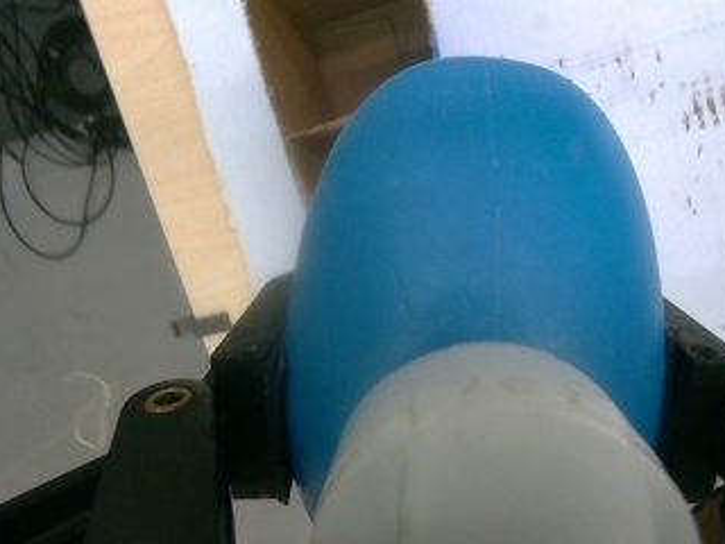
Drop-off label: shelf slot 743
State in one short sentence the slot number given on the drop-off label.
The drop-off label gives slot 743.
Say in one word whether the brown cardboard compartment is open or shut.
Open
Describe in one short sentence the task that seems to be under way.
A gripper is picking up or moving a rounded blue object with a white end.
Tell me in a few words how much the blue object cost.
Can't tell from the photo.
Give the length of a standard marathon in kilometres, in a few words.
About 42.2 kilometres
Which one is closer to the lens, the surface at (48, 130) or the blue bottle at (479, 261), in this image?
blue bottle at (479, 261)
